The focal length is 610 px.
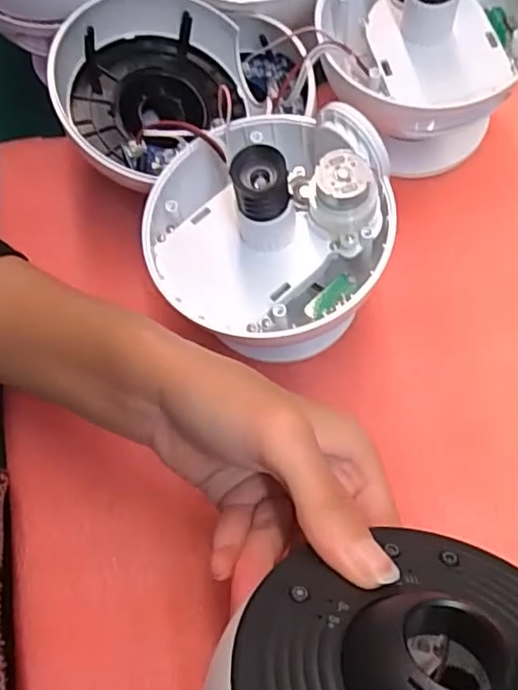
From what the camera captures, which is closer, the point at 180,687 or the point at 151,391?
the point at 151,391

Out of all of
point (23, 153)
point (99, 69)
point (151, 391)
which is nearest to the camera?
point (151, 391)

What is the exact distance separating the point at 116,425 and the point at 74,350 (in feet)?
0.12

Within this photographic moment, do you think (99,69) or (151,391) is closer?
(151,391)

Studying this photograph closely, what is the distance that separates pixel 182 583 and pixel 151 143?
0.24m

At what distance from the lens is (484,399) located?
12.92 inches

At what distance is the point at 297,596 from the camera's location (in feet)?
0.55

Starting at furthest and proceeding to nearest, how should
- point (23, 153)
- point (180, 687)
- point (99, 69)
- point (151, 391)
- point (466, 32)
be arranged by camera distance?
point (23, 153)
point (99, 69)
point (466, 32)
point (180, 687)
point (151, 391)

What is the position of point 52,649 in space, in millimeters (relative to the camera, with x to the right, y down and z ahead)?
(-103, 153, 302)

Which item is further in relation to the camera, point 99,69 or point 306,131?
point 99,69

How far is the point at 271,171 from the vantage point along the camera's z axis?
26.3 centimetres

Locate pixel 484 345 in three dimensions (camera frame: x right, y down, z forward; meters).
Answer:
(0.126, 0.001, 0.337)

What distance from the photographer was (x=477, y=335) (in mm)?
339

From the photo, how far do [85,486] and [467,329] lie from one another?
22.6 cm

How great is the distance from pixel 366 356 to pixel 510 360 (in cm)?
7.9

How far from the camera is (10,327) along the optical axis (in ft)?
0.92

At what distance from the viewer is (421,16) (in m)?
0.32

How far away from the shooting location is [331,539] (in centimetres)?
17.7

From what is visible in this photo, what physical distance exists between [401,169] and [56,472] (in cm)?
26.9

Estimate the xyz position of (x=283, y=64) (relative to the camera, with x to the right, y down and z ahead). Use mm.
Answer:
(16, -167, 377)

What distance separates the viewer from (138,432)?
24.0 cm

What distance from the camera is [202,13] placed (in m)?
0.36
